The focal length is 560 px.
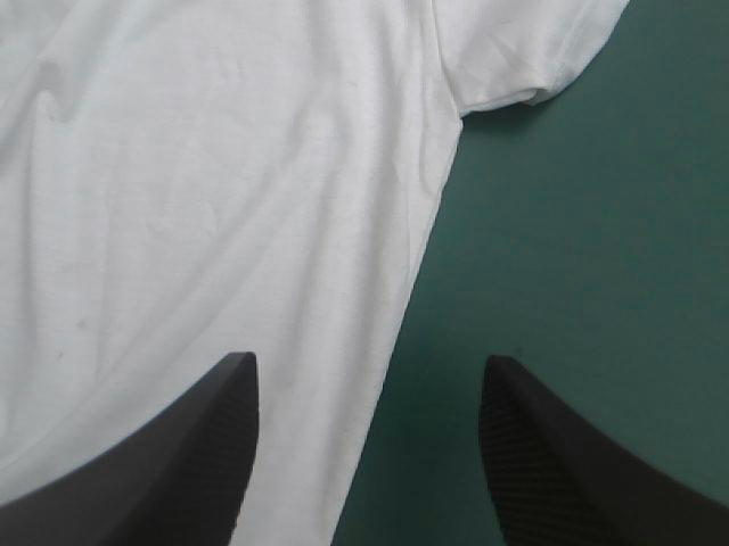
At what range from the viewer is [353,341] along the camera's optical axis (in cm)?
23.4

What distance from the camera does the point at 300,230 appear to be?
243 mm

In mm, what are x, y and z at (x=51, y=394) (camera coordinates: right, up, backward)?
(-128, -61, -234)

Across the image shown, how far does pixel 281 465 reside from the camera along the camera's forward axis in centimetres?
22.7

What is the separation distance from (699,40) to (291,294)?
0.212 m

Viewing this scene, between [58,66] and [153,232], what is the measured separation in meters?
0.094

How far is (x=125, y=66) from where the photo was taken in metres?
0.261

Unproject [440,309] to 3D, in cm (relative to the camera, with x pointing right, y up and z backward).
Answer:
(3.2, -2.7, -23.6)

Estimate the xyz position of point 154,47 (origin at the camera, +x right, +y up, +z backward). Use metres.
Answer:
(-0.097, 0.093, -0.263)

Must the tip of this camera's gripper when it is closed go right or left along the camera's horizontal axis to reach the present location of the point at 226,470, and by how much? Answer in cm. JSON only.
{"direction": "left", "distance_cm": 2.5}

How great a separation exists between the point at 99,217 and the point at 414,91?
0.487ft

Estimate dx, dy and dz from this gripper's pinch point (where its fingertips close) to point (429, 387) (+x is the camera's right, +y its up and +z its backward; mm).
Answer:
(26, -26, -108)

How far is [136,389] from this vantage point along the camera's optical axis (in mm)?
233

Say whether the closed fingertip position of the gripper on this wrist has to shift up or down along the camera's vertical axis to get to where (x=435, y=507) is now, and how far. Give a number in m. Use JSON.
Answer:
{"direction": "down", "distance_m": 0.071}

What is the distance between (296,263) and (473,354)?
83 mm

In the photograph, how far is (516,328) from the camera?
0.765 ft

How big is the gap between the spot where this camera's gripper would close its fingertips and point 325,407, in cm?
11.4

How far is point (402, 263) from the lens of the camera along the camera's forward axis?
23.8 cm

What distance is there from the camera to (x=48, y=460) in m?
0.229

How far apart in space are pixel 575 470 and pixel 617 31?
234 millimetres

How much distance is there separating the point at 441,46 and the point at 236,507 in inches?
8.27

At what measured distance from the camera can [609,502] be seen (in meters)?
0.069
